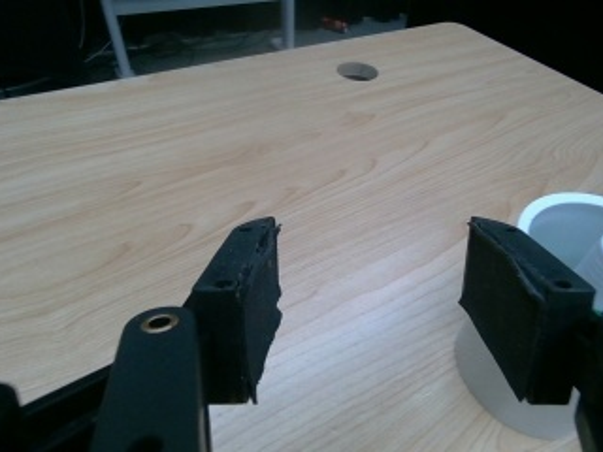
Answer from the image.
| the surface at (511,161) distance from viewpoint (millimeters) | 366 |
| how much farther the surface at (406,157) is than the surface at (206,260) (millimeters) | 89 |
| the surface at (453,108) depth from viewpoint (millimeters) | 430 |
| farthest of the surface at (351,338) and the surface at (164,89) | surface at (164,89) |
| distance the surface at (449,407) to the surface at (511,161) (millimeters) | 250 |
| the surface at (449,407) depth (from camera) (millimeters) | 210 |
